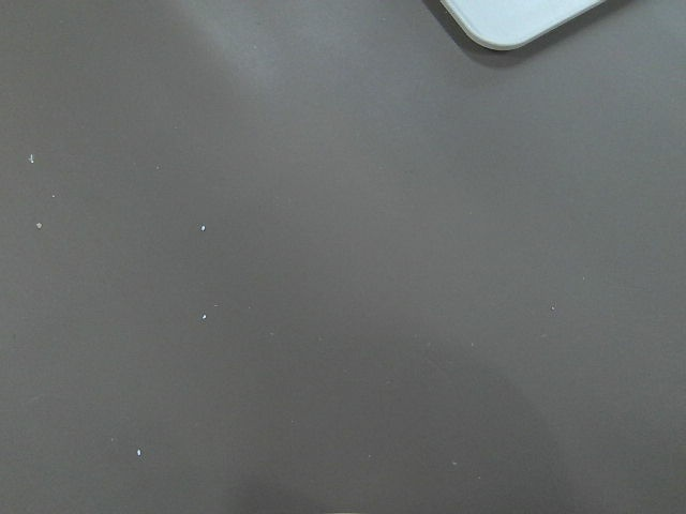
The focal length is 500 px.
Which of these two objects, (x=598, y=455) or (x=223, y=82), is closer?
(x=598, y=455)

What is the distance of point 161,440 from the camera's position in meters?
0.32

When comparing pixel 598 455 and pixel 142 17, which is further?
pixel 142 17

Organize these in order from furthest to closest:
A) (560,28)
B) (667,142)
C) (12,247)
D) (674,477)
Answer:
(560,28) → (667,142) → (12,247) → (674,477)

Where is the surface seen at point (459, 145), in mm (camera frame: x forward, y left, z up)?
(382, -89, 88)

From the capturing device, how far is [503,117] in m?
0.39

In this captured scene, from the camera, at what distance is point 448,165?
1.235 ft

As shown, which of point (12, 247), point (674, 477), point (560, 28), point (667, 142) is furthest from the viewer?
point (560, 28)

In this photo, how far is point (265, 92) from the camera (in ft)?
1.28

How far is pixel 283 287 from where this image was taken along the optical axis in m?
0.35

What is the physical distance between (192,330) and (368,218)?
146 mm

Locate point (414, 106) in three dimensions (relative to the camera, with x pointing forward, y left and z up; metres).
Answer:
(0.390, -0.055, 0.120)

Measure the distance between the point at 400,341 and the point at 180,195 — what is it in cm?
19.0

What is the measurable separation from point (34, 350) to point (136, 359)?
0.07 m

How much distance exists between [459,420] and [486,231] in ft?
0.44

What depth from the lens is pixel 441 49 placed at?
0.41 metres

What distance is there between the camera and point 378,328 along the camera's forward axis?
34.2 centimetres

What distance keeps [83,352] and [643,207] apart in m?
0.41

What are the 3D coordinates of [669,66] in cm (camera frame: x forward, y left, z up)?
(40.5, -26.7, 15.8)

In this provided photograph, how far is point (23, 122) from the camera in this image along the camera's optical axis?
1.246ft

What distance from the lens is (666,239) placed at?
364 mm

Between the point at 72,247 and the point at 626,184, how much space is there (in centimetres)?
40.9

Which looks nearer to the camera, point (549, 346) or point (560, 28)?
point (549, 346)
